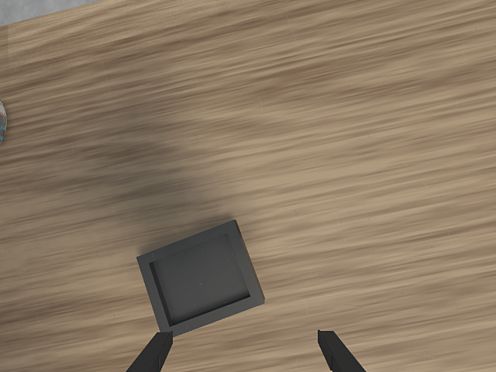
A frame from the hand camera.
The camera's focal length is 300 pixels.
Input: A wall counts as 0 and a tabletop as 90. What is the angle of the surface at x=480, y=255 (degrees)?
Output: 90 deg
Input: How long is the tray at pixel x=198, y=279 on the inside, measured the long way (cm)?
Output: 7 centimetres
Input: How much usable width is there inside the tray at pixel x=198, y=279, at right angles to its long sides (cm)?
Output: 5 centimetres
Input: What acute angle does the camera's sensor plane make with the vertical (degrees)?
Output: 82 deg
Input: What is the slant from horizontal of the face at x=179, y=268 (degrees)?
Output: 0 deg
